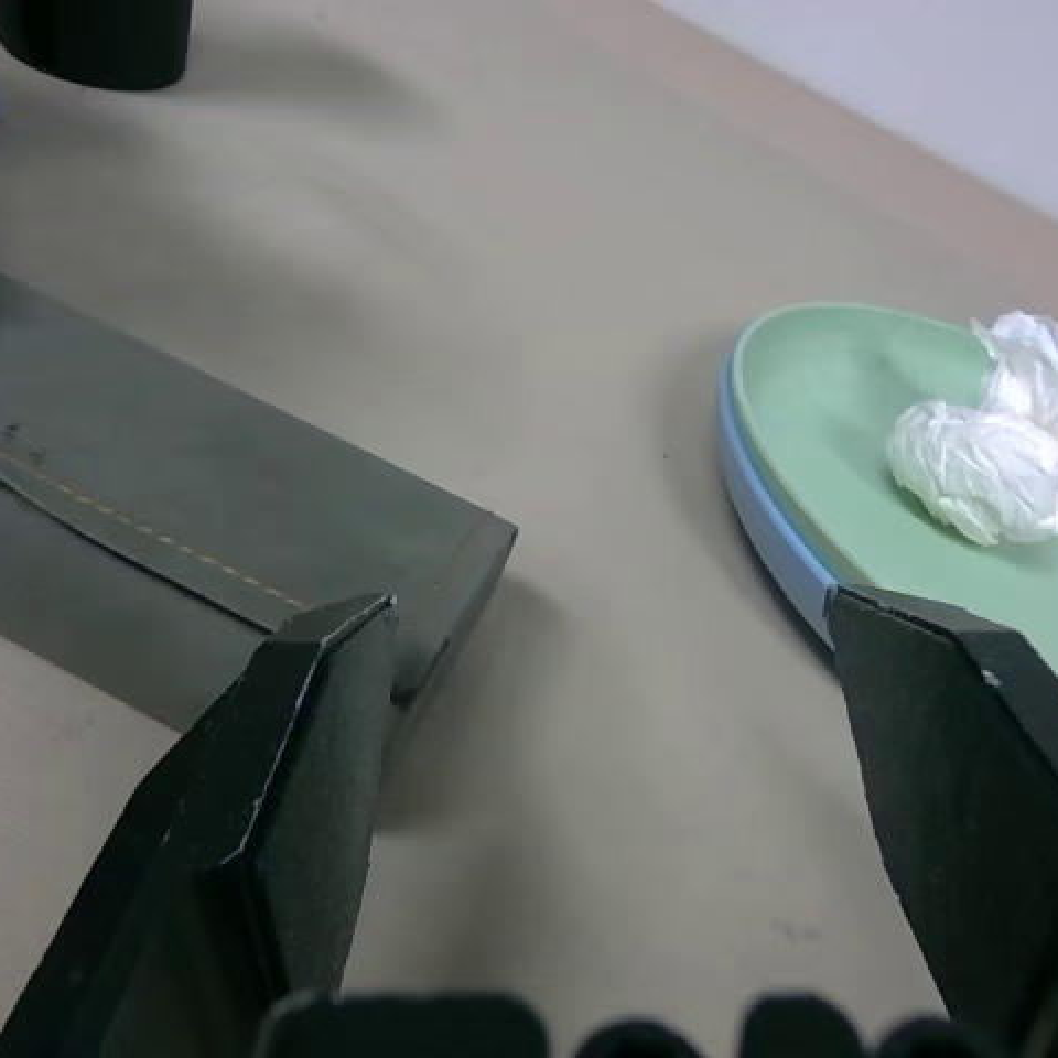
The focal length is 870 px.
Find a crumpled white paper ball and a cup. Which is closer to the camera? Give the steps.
Crumpled white paper ball: pixel (997, 439), depth ≈ 20.4 cm
Cup: pixel (91, 34), depth ≈ 24.9 cm
Depths: 20.4 < 24.9
Answer: crumpled white paper ball
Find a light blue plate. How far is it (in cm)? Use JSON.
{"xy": [765, 497], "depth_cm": 18.0}
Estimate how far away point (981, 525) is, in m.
0.216
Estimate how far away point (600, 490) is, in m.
0.203
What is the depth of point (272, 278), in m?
0.222
